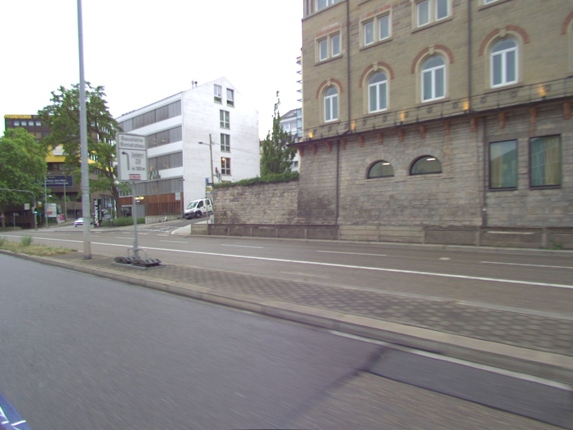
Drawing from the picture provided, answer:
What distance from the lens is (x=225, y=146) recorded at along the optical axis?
51.4 meters

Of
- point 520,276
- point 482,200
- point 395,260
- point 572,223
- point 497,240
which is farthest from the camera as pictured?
point 482,200

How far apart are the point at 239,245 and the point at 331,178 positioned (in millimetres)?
8882

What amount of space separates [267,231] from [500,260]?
13288 millimetres

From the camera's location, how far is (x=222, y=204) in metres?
30.2

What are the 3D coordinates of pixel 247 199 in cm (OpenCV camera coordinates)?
(-310, -117, 2830)

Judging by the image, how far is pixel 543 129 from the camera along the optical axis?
53.7ft

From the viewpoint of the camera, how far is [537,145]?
654 inches

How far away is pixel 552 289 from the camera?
6585mm

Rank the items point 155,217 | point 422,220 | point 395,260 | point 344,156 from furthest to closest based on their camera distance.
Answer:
point 155,217
point 344,156
point 422,220
point 395,260

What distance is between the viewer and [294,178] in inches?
1002

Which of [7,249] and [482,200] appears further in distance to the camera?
[482,200]

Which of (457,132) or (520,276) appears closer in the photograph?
(520,276)

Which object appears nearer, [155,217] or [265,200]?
[265,200]

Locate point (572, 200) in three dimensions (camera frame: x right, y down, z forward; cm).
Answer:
(1215, -59, 1566)

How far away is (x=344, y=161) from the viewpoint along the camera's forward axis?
22.5 meters

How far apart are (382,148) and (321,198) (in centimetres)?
504

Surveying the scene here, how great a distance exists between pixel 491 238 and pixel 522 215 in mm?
3823

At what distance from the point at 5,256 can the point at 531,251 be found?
19326 mm

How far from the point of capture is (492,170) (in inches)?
696

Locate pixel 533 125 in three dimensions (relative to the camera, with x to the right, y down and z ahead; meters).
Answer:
(11.15, -3.91, 16.59)

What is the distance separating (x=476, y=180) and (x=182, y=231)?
20.4 meters

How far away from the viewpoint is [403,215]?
2002cm
